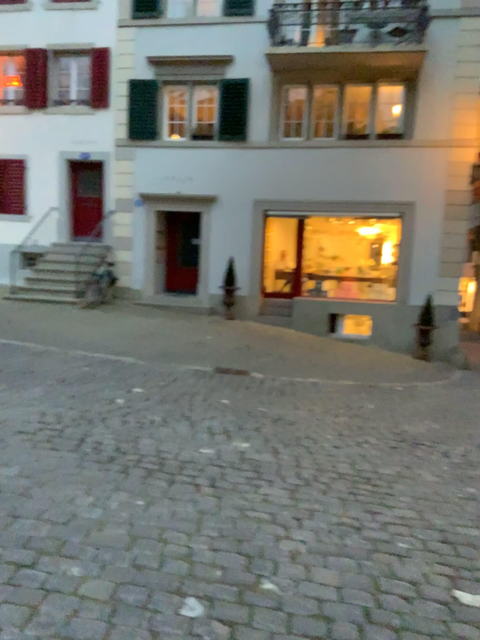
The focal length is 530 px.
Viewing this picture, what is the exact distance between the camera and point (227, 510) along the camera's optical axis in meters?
2.92

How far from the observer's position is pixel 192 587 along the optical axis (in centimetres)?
218

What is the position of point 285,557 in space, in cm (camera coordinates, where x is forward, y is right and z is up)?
(250, 22, -115)

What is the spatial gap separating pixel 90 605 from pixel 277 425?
9.63 feet

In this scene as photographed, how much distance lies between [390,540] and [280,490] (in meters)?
0.74

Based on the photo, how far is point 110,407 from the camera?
4695mm

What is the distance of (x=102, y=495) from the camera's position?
9.55 feet

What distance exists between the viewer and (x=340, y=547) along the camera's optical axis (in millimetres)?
2658

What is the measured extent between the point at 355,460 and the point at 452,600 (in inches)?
68.2

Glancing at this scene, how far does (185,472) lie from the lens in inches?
134

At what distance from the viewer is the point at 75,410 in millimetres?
4477

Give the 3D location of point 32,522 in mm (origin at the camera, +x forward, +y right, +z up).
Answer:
(2537, -983, -997)

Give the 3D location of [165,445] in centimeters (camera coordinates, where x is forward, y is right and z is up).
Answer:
(390, -54, -97)

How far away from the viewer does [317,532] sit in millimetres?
2787

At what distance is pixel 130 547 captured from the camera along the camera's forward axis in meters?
2.41
